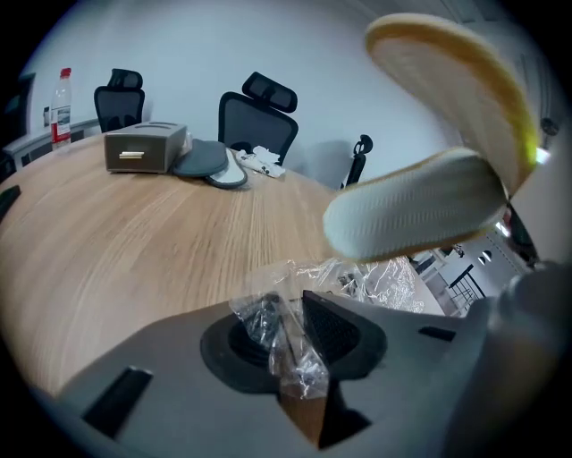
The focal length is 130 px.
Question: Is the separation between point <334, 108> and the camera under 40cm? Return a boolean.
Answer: false

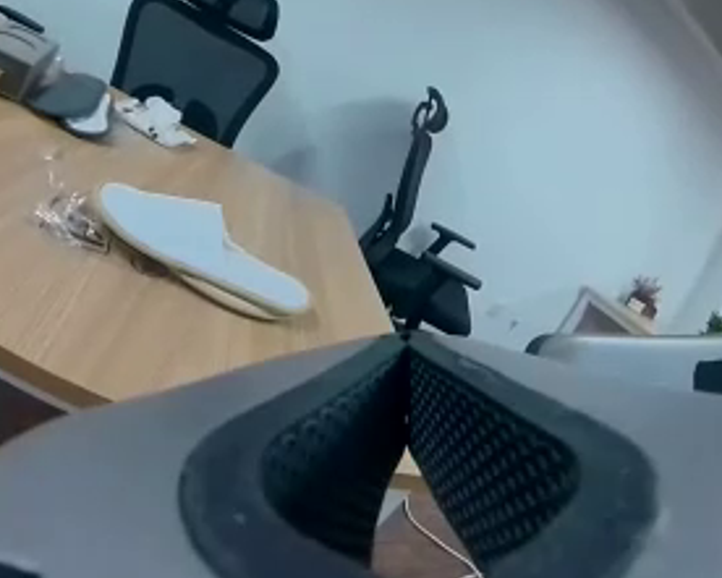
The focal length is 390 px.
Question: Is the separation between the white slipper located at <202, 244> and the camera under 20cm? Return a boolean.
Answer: false

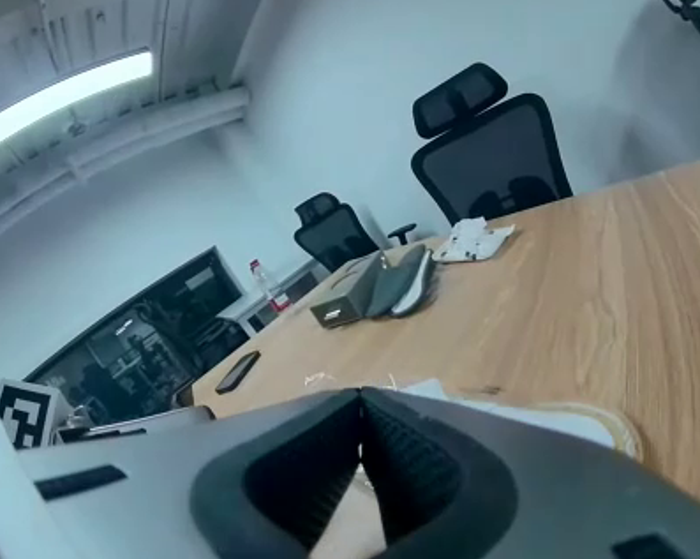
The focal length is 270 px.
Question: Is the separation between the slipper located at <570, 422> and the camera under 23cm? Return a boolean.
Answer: true

